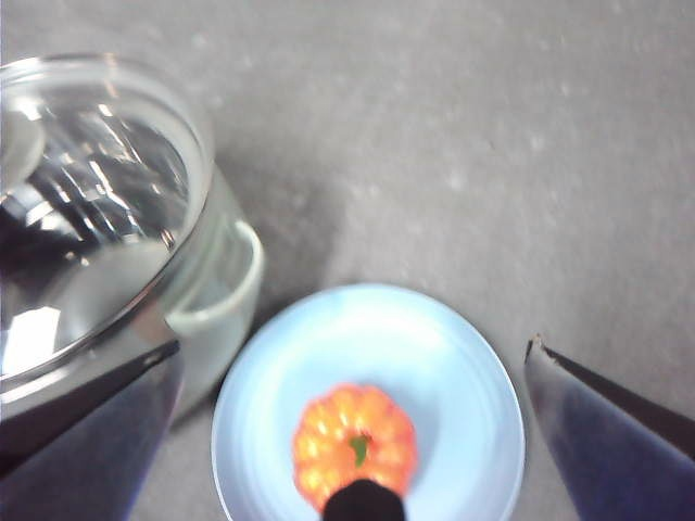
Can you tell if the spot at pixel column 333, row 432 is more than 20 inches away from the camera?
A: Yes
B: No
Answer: B
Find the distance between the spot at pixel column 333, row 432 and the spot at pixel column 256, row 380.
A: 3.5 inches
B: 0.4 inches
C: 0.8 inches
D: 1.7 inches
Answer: A
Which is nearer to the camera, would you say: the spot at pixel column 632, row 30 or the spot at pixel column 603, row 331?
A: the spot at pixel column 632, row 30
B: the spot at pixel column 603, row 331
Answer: B
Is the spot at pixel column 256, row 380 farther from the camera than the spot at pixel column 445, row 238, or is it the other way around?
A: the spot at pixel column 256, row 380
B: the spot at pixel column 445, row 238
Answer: B
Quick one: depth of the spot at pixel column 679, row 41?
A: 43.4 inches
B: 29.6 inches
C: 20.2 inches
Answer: C
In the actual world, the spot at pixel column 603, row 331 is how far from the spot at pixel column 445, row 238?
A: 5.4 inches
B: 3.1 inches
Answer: A
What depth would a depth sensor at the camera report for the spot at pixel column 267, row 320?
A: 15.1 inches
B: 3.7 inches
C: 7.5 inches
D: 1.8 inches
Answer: A
